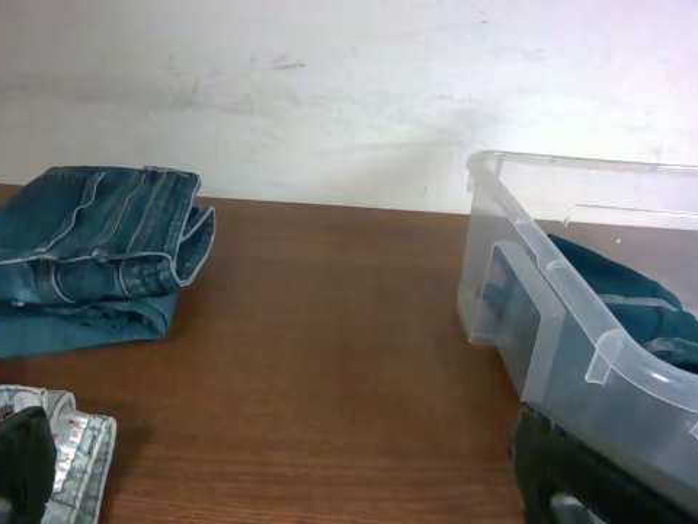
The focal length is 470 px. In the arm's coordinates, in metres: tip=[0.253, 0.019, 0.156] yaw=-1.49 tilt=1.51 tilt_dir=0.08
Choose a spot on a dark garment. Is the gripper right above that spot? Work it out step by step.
Dark garment: pixel (684, 341)
Where the gripper would land: below the picture
Error right in the picture ~ 0.259 m
Error up in the picture ~ 0.167 m
Picture right, in the arm's axes = (cos(yaw), sin(yaw)) = (cos(-1.49), sin(-1.49)) = (0.081, -0.997)
Picture up, in the arm's axes = (-sin(yaw), cos(yaw)) = (0.997, 0.081)
Move = error right * picture right + error up * picture up = 0.259 * (0.081, -0.997) + 0.167 * (0.997, 0.081) = (0.187, -0.245) m
Target = tip + move = (0.253, 0.019) + (0.187, -0.245) = (0.440, -0.226) m
Length of the move = sqrt(0.187**2 + (-0.245)**2) = 0.308 m
Lined up (within 0.02 m)? 0.308 >= 0.02, so no
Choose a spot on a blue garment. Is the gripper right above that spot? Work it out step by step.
Blue garment: pixel (60, 277)
Where the gripper would land: below the picture
Error right in the picture ~ -0.160 m
Error up in the picture ~ 0.229 m
Picture right, in the arm's axes = (cos(yaw), sin(yaw)) = (cos(-1.49), sin(-1.49)) = (0.081, -0.997)
Picture up, in the arm's axes = (-sin(yaw), cos(yaw)) = (0.997, 0.081)
Move = error right * picture right + error up * picture up = -0.160 * (0.081, -0.997) + 0.229 * (0.997, 0.081) = (0.215, 0.178) m
Target = tip + move = (0.253, 0.019) + (0.215, 0.178) = (0.468, 0.197) m
Length of the move = sqrt(0.215**2 + 0.178**2) = 0.279 m
Lined up (within 0.02 m)? 0.279 >= 0.02, so no
